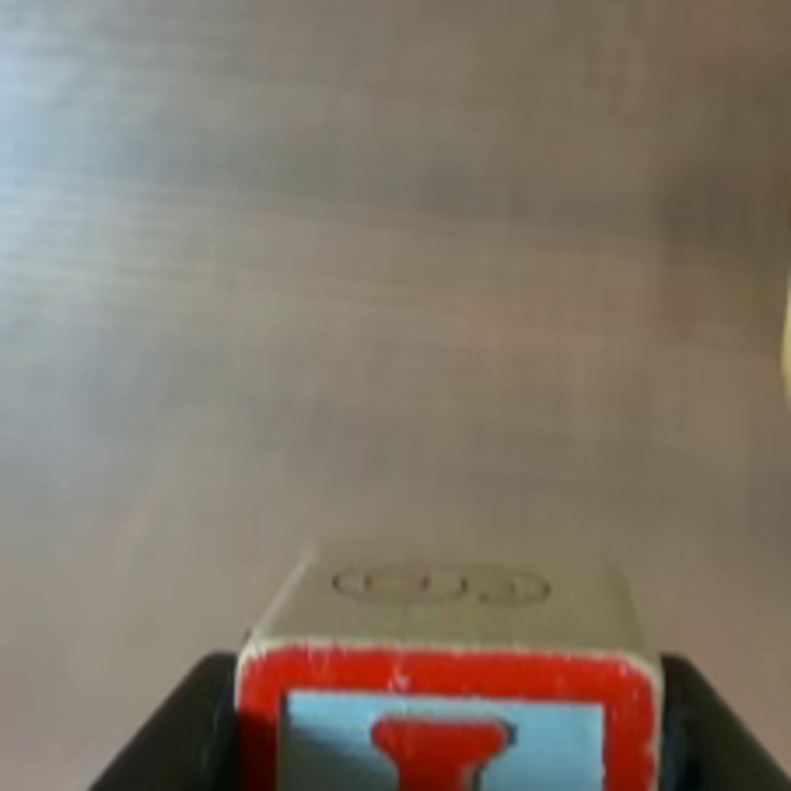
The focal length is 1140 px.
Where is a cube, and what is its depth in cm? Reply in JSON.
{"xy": [449, 680], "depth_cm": 7.8}
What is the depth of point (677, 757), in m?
0.078
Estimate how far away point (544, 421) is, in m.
0.196
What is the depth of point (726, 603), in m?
0.195
